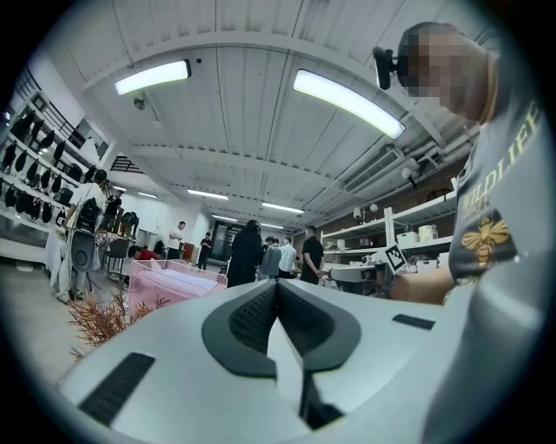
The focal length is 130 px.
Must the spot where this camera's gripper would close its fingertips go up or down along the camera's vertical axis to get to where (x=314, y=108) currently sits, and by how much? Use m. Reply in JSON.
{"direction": "up", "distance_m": 1.410}

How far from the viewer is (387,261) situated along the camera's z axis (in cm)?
22.6

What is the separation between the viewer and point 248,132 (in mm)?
1780

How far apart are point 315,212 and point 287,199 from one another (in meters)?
1.219

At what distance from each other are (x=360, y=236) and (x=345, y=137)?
214.1 cm

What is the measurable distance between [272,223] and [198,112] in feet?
13.026

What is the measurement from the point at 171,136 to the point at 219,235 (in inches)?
141.10

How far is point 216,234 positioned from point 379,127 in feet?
16.989

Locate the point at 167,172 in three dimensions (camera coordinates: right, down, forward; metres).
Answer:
(-3.198, -1.371, 3.030)

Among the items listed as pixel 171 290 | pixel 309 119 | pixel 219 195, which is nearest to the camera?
pixel 171 290

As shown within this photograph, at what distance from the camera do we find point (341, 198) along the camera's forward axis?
3.270m

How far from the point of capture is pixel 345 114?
1.264 metres

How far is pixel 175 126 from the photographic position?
1611 mm

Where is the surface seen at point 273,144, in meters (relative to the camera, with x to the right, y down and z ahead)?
(-0.065, -1.233, 1.981)

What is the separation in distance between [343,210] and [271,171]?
245.0 cm

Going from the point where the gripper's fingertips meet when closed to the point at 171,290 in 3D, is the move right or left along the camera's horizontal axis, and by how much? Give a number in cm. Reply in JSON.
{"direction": "left", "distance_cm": 34.2}

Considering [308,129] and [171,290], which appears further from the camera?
[308,129]

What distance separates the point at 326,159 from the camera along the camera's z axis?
2.102 m

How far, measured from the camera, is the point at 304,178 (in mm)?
2498

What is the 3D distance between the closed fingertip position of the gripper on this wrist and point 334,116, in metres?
1.958

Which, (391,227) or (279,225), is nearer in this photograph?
(391,227)

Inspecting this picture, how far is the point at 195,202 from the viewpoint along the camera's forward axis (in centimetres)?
453.5

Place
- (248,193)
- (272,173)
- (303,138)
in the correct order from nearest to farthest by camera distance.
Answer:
(303,138) < (272,173) < (248,193)

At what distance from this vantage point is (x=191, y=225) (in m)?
4.391

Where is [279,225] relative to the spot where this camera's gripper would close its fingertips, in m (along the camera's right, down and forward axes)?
(0.071, 0.202, 4.731)

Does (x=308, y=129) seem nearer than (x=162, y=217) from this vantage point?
Yes

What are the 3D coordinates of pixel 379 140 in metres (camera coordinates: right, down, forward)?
(1.455, -1.119, 1.420)
